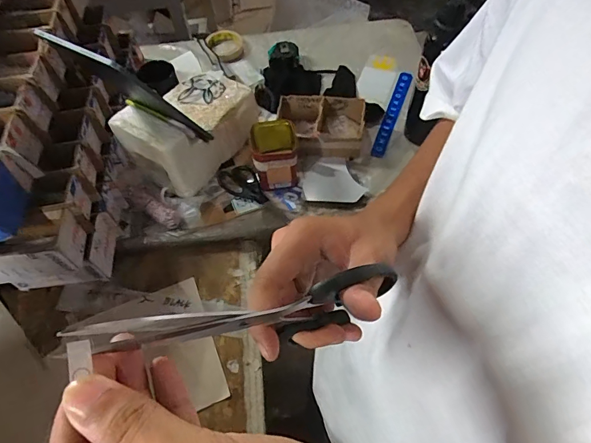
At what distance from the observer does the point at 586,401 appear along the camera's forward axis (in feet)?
0.617

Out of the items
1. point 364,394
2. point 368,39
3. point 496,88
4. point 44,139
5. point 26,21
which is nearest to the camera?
point 496,88

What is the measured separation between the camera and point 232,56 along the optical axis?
39.44 inches

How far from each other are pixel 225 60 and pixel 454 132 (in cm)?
83.3

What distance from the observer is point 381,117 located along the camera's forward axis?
0.864 meters

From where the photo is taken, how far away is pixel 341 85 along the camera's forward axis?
3.021 feet

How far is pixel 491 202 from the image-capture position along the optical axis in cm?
23.0

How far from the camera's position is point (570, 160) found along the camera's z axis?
19.0 centimetres

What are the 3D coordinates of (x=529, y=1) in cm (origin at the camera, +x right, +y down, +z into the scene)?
(13.2, -12.5, 22.4)

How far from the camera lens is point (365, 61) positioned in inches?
38.16

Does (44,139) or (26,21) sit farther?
(26,21)

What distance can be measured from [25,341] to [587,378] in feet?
2.549

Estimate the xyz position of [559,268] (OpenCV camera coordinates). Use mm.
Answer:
(133, 24, 200)

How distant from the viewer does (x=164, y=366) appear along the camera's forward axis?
0.181 meters

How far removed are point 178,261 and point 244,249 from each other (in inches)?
4.77

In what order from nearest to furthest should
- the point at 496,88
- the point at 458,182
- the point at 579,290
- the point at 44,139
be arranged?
the point at 579,290 < the point at 496,88 < the point at 458,182 < the point at 44,139

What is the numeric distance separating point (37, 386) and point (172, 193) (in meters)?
0.385

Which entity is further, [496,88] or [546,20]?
[496,88]

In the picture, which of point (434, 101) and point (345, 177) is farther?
point (345, 177)

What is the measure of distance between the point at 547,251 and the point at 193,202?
2.035 feet

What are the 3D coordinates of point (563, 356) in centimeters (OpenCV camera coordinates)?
(13.5, 6.8, 19.9)

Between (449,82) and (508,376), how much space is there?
0.299 meters

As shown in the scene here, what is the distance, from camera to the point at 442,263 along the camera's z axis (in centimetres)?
26.4
